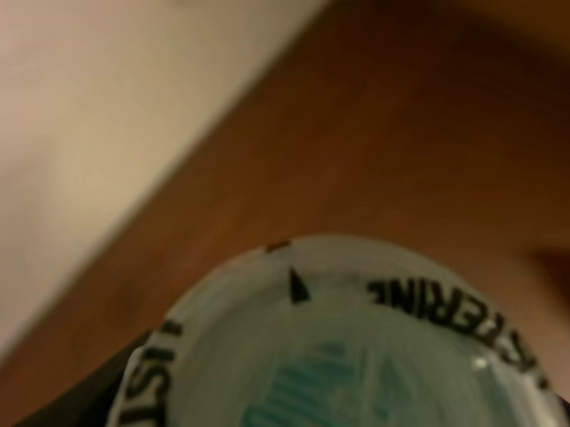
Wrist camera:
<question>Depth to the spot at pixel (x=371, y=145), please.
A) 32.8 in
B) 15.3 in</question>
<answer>B</answer>
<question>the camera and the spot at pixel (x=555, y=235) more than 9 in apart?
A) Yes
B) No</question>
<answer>A</answer>
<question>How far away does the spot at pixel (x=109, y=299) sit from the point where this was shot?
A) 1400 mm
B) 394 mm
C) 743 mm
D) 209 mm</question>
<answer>B</answer>
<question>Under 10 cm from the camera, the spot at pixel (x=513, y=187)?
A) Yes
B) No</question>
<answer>B</answer>
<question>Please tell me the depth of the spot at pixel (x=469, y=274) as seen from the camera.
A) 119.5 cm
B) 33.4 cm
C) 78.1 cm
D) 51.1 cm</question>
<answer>B</answer>
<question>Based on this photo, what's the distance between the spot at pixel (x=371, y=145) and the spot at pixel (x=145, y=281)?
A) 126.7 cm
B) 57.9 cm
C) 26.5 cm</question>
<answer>C</answer>
